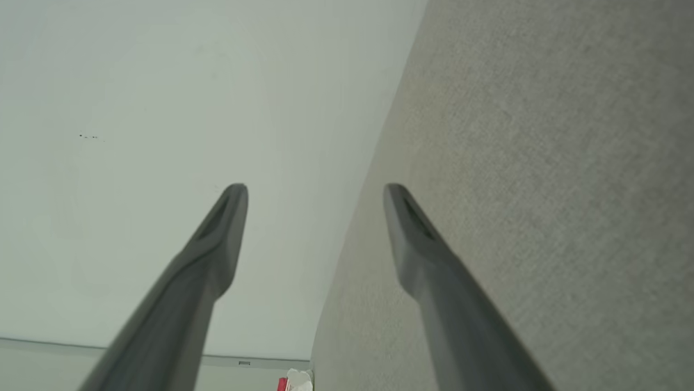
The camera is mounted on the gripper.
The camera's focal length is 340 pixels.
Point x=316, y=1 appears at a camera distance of 51.8 centimeters.
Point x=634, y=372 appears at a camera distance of 13.3 centimeters.
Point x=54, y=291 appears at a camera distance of 88.7 centimeters.
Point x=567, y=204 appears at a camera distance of 16.2 centimeters.
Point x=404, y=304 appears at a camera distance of 30.0 centimeters.
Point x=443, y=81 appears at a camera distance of 28.2 centimeters.
